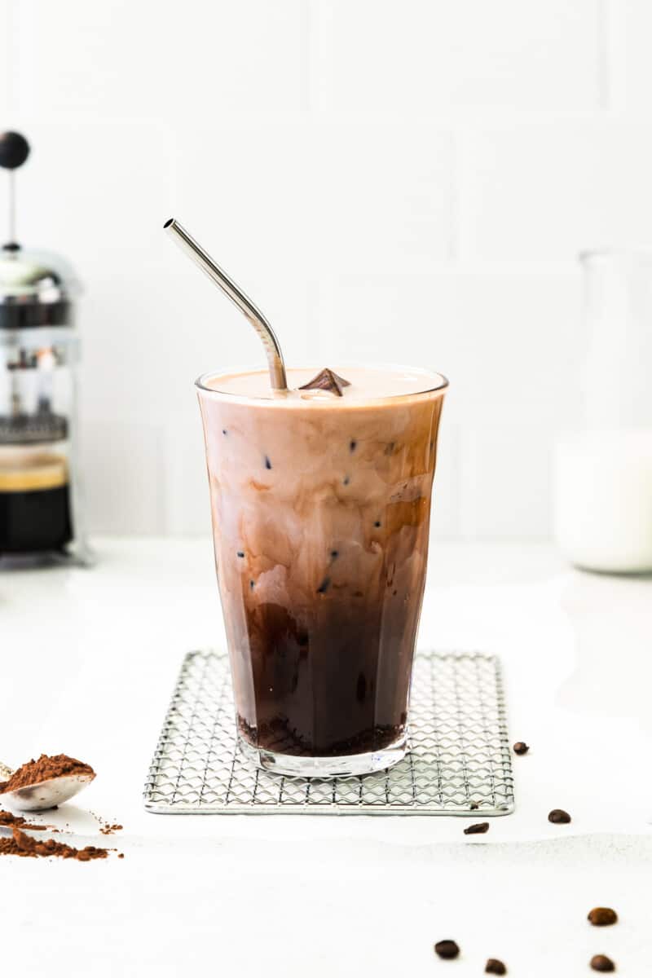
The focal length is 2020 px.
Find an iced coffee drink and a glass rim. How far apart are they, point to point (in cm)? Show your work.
Iced coffee drink: at (321, 554), depth ≈ 71.1 cm
Glass rim: at (329, 402), depth ≈ 69.3 cm
Gap in the image plane ≈ 5.3 cm
Depth gap = 71.1 - 69.3 = 1.8 cm
Straight-line distance = sqrt(gap in the image plane^2 + depth gap^2) = sqrt(5.3^2 + 1.8^2) = 5.6 cm
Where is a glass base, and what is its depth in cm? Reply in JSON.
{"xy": [326, 762], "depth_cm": 72.5}
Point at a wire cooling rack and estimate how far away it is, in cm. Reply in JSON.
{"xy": [408, 786], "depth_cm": 71.7}
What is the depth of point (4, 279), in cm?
97.8
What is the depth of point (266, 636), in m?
0.726
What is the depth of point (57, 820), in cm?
70.5
